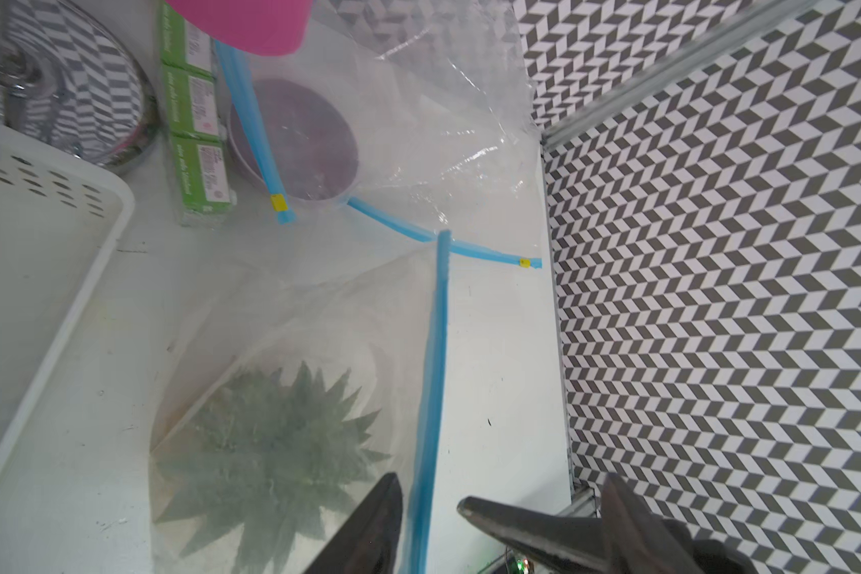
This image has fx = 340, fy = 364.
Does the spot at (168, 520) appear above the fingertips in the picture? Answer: No
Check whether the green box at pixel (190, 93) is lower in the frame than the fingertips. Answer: No
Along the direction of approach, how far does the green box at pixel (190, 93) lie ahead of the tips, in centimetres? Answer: Around 24.0 centimetres
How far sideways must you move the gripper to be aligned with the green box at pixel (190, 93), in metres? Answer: 0.226 metres to the left
